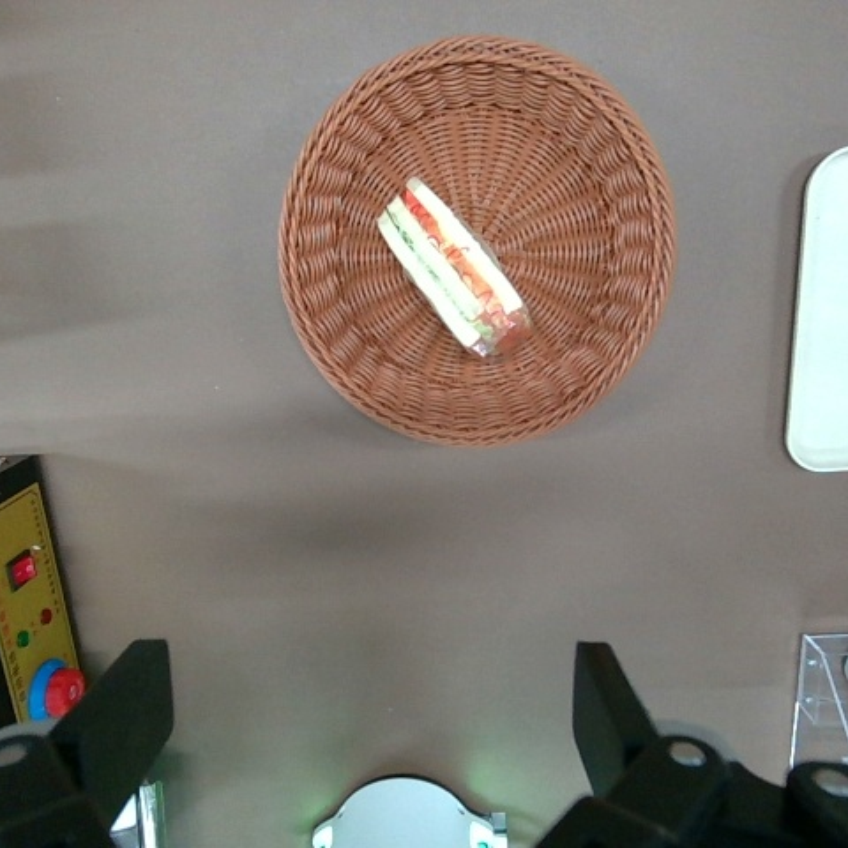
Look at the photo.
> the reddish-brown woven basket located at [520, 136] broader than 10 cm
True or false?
True.
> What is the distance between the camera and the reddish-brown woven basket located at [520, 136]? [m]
Looks like 0.523 m.
